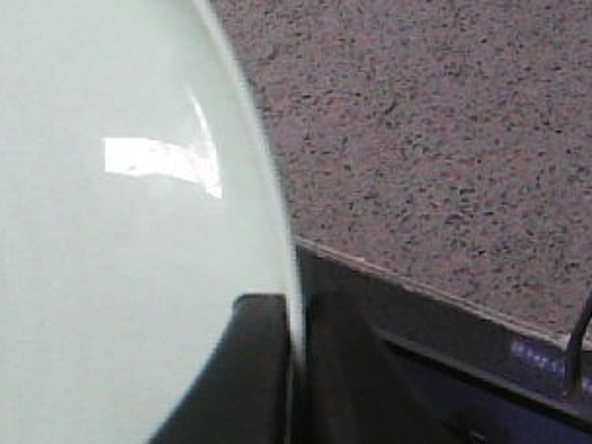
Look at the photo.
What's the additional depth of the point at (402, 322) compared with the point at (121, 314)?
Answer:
Looks like 178 mm.
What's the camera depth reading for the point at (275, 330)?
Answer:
Around 105 mm.
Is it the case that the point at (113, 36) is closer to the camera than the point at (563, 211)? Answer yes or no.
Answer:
Yes
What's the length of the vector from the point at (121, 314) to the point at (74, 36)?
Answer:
roughly 43 mm
